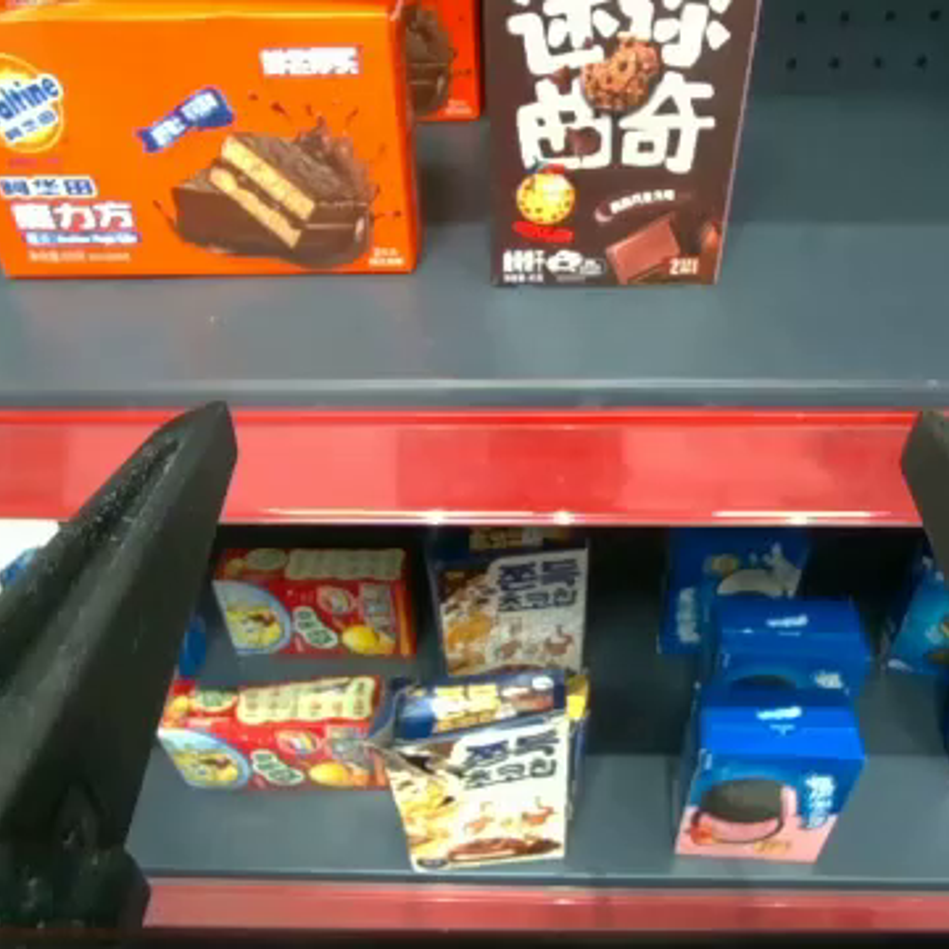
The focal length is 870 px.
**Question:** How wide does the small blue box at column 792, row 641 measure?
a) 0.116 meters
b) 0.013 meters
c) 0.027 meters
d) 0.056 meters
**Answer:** d) 0.056 meters

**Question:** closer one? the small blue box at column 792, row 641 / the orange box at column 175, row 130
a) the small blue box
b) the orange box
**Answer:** b) the orange box

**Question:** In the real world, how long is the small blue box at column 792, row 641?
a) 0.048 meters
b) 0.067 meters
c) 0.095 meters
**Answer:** c) 0.095 meters

